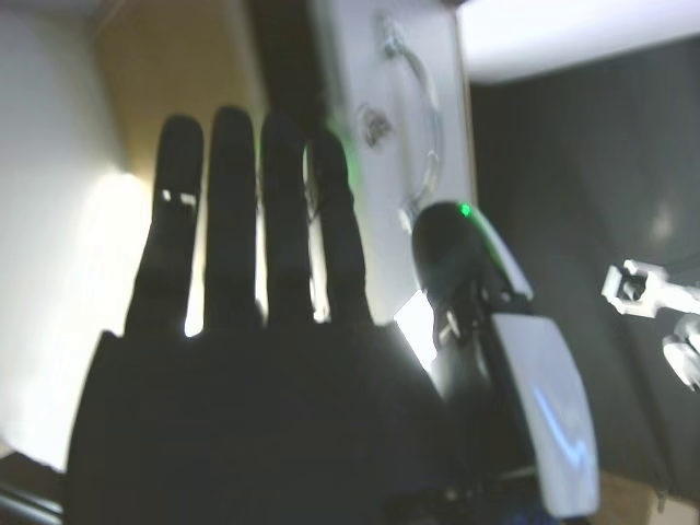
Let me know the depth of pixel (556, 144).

0.777 m

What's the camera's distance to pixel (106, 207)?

0.304 m

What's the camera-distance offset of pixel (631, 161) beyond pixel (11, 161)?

0.452 m

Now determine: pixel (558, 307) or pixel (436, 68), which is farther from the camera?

pixel (558, 307)

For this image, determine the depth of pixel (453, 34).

0.380 m

